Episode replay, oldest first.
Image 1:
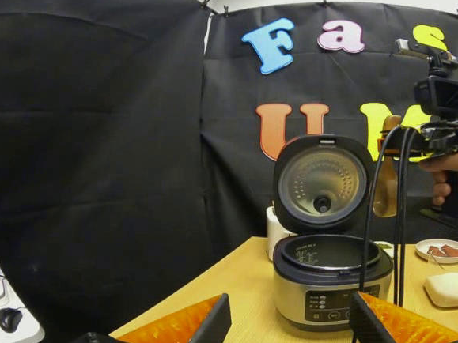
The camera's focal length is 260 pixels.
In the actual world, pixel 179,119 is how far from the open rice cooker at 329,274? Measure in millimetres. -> 922
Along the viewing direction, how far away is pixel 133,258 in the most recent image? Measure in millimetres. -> 868
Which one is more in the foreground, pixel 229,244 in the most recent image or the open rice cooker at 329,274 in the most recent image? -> open rice cooker at 329,274 in the most recent image
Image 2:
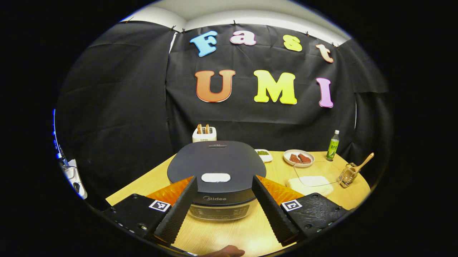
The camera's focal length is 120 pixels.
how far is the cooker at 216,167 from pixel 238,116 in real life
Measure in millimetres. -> 659
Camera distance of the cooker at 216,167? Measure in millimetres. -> 196
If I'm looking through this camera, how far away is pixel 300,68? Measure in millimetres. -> 665
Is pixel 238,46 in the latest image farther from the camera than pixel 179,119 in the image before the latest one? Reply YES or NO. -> NO.
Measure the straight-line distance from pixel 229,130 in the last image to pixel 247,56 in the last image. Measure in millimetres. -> 691
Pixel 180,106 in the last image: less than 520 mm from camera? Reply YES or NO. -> NO.
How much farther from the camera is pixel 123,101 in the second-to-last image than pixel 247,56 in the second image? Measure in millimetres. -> 164
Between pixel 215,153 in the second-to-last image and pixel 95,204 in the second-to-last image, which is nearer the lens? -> pixel 95,204 in the second-to-last image
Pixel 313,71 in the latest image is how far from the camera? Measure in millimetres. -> 637
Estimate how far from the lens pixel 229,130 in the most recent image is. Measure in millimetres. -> 841
